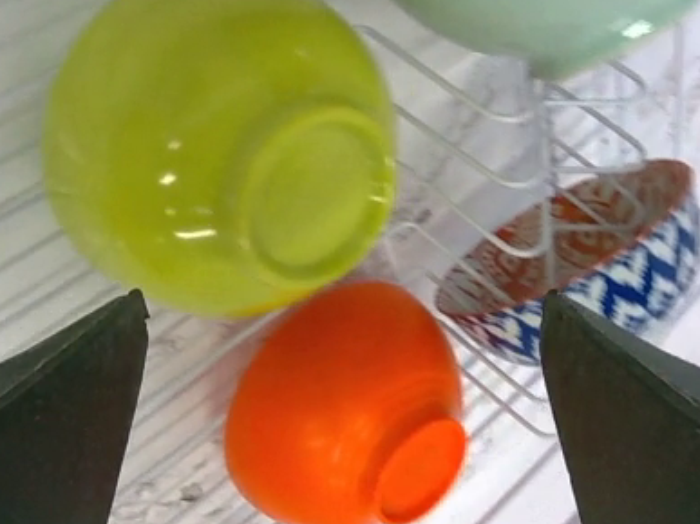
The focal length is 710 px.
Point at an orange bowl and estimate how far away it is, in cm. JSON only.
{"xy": [346, 438], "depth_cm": 25.5}
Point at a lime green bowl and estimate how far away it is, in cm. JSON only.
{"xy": [221, 138], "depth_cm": 17.4}
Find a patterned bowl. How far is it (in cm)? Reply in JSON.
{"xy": [612, 261], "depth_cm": 24.0}
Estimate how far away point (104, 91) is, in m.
0.182
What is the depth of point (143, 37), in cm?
17.8
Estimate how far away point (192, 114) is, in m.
0.175
